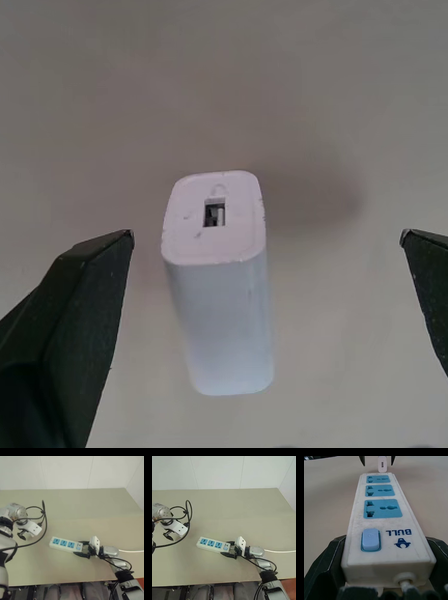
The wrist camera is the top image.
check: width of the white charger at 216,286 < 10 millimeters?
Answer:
No
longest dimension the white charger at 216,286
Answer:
Approximately 63 millimeters
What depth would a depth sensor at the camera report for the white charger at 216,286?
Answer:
Approximately 93 millimeters
